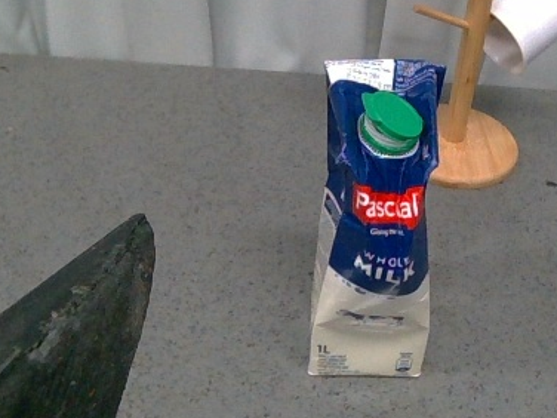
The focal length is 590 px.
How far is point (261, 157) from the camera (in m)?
0.577
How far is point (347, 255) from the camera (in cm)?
30.6
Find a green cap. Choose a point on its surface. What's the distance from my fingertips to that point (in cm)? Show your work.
Where the fingertips would meet: pixel (401, 236), depth ≈ 10.2 cm
Green cap: pixel (390, 126), depth ≈ 28.7 cm
Forward = object depth - fingertip depth = 28.7 - 10.2 = 18.5 cm
Right of the fingertips ≈ 1.3 cm
Down from the fingertips ≈ -2.0 cm
Total distance = √(forward² + right² + down²) = √(18.5² + 1.3² + (-2.0)²) = 18.7 cm
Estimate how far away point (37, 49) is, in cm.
73.4
